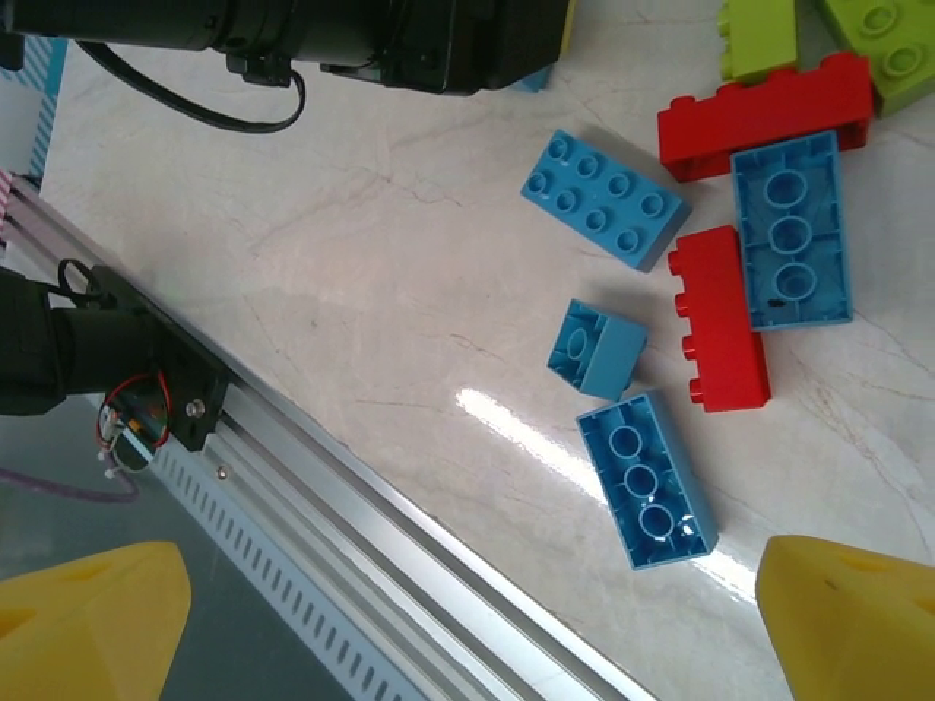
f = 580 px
Turn this picture through a full turn: is the red lego at (791,105) then on the right or left of it? right
If someone viewed this photo upside down, would the red lego at (791,105) look higher than the small blue lego at (661,510) to them? no
Would cropping away the left half of the photo leave the small blue lego at (661,510) in it? yes
For a grab at the centre of this view, which way should the robot correct to get the red lego at (791,105), left or right? right
